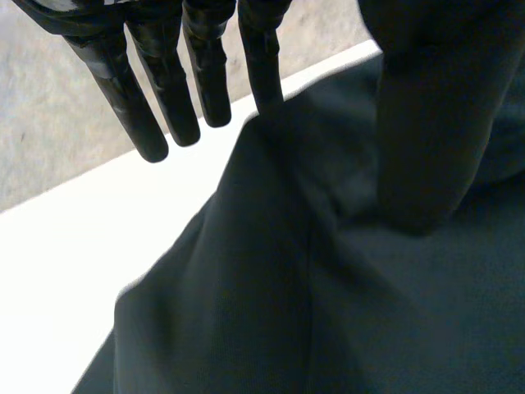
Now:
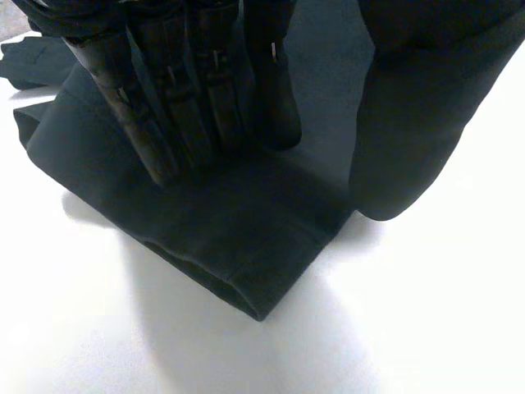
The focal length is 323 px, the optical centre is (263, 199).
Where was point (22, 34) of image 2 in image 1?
[87, 172]
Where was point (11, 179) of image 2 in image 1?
[66, 373]
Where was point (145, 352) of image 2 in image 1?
out of view
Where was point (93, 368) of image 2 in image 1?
out of view
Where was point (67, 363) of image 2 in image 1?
out of view
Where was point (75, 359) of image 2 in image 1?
out of view
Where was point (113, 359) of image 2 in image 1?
out of view
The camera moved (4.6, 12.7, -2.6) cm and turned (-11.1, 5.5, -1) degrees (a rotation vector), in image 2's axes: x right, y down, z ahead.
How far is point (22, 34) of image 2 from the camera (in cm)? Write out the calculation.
Match in image 1: (87, 172)
Lens distortion: small
Corrected for the turn = (87, 172) rotated by (11.1, -5.5, 1) degrees = (38, 100)
Disparity in y = 100 - 34 = 66 px
Pixels from centre = 100 - 199 = -99 px
Depth = (focal length × move down - pixels from centre × move ahead) / disparity = (323 × 12.7 - (-99) × (-2.6)) / 66 = (4102.1 - 257.4) / 66 = 3844.7 / 66 = 58.3 cm
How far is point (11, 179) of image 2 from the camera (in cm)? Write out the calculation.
Match in image 1: (66, 373)
Lens distortion: small
Corrected for the turn = (66, 373) rotated by (11.1, -5.5, 1) degrees = (37, 304)
Disparity in y = 304 - 179 = 125 px
Pixels from centre = 304 - 199 = 105 px
Depth = (focal length × move down - pixels from centre × move ahead) / disparity = (323 × 12.7 - 105 × (-2.6)) / 125 = (4102.1 - (-273)) / 125 = 4375.1 / 125 = 35.0 cm
